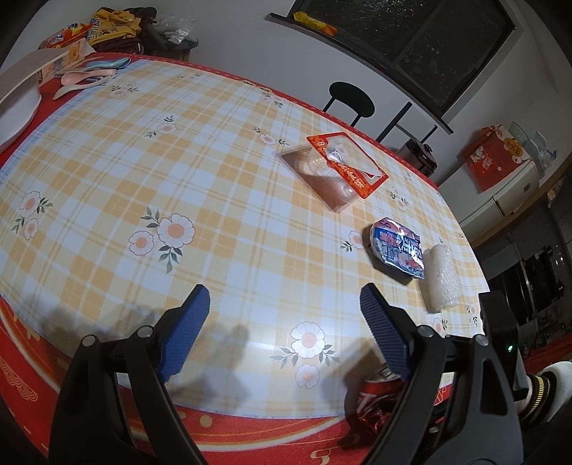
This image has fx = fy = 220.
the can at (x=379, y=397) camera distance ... 6.3 in
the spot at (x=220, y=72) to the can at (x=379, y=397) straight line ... 27.7 in
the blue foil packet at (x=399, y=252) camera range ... 12.1 in
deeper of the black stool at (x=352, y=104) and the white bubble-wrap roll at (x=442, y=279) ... the black stool
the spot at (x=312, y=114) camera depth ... 19.6 in
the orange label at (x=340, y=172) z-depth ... 11.8 in
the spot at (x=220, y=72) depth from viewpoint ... 17.8 in
